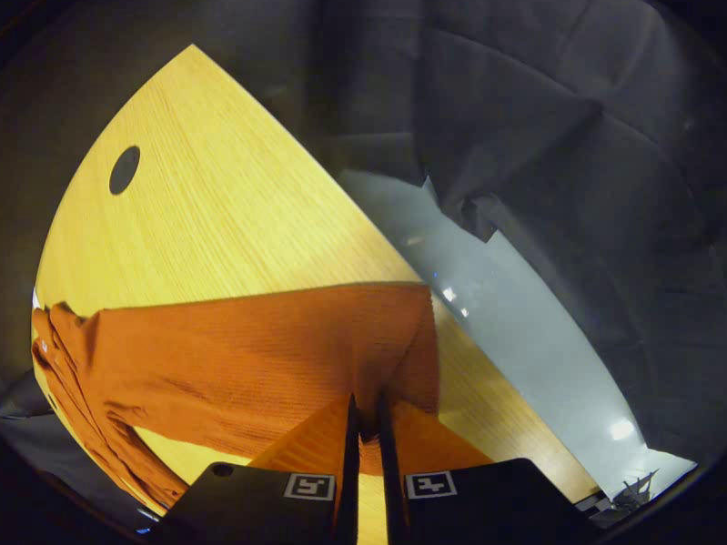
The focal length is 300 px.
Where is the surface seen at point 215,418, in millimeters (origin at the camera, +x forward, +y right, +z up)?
(157, -101, -114)

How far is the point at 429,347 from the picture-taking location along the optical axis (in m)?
0.13

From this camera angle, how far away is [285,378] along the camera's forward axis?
14.6cm

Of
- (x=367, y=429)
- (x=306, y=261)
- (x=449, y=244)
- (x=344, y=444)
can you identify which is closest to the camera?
(x=344, y=444)

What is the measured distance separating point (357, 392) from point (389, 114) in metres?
0.67

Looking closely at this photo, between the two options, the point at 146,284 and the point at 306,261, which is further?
the point at 146,284

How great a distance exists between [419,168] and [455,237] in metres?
0.26

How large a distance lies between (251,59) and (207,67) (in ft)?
0.58

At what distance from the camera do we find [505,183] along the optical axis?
0.61 m

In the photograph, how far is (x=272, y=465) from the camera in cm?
7.4

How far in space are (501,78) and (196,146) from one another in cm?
45.8

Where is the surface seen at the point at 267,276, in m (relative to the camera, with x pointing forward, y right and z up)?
(0.151, -0.052, -0.002)

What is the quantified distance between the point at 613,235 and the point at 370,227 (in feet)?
2.01

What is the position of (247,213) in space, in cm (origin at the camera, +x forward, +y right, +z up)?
(15.5, -6.7, 3.8)

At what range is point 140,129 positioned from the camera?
193 millimetres

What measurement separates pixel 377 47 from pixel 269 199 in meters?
0.48

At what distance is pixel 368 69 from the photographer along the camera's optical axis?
1.452ft

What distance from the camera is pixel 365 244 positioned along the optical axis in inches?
5.44

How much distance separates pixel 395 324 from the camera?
0.441ft

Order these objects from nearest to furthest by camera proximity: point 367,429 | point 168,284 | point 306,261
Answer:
1. point 367,429
2. point 306,261
3. point 168,284

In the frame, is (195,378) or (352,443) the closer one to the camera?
(352,443)

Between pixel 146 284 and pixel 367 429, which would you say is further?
pixel 146 284

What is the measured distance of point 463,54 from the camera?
0.33 metres
